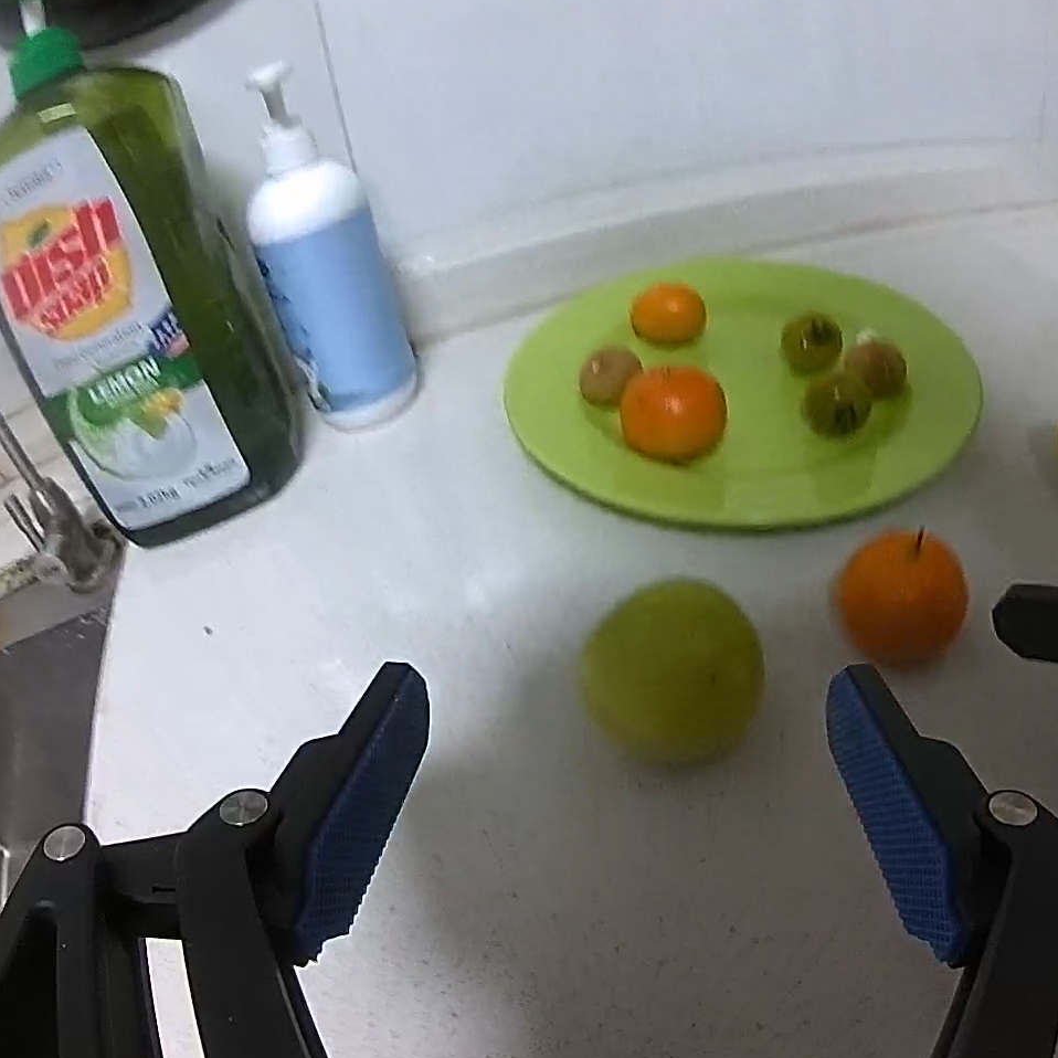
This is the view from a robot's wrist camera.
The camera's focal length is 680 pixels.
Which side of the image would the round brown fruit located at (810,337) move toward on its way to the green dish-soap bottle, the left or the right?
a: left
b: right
a
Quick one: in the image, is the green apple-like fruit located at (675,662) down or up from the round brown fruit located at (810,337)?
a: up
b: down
b
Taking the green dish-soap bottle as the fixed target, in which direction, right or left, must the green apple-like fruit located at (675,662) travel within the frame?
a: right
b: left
b
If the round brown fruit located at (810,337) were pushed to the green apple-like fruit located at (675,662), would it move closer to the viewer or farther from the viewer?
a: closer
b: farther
a
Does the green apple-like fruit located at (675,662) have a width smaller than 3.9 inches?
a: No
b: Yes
b
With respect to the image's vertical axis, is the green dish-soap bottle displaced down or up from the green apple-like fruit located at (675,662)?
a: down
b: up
b
